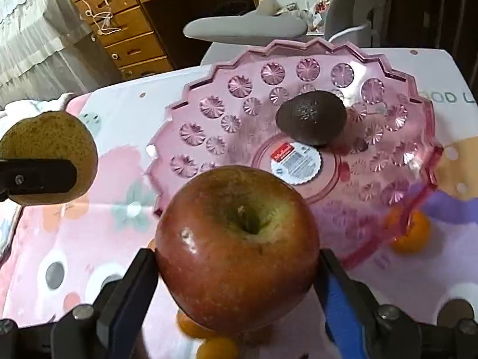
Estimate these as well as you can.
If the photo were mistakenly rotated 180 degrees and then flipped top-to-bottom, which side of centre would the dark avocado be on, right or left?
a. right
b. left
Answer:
b
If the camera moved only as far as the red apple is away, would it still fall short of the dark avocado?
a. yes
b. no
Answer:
a
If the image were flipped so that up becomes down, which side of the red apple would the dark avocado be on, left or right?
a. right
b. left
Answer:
a
